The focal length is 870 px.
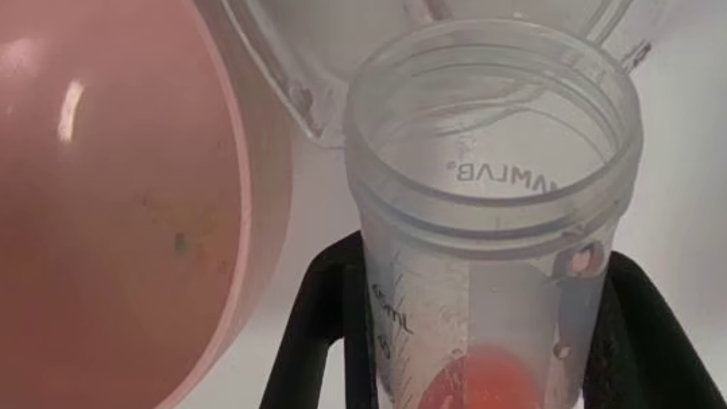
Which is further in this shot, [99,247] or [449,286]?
[99,247]

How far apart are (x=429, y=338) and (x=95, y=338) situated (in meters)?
0.203

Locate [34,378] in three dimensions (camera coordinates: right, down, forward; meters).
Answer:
(-0.101, 0.054, 0.267)

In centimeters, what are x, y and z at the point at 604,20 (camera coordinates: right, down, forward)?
(6.6, -5.0, 24.1)

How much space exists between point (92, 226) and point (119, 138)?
0.032 meters

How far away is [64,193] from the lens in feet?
0.986

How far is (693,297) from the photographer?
9.62 inches

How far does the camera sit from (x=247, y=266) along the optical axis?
202mm

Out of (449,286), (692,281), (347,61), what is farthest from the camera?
(347,61)

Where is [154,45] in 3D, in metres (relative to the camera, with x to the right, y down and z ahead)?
(-0.065, -0.049, 0.282)

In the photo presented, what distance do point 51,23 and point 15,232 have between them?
0.069 metres

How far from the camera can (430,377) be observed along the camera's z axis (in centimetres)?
11.2

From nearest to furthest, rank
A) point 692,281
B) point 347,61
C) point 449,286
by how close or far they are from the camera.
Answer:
point 449,286 → point 692,281 → point 347,61

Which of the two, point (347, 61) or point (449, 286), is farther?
point (347, 61)

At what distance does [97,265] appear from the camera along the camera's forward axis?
299 millimetres

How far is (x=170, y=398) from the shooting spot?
0.724ft

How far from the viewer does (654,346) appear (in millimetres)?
101

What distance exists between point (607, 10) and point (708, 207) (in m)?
0.061

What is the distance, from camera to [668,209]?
0.244 metres

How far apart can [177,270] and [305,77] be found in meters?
0.076

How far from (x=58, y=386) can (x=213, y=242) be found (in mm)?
66

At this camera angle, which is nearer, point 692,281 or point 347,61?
point 692,281

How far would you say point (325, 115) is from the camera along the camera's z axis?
284 millimetres
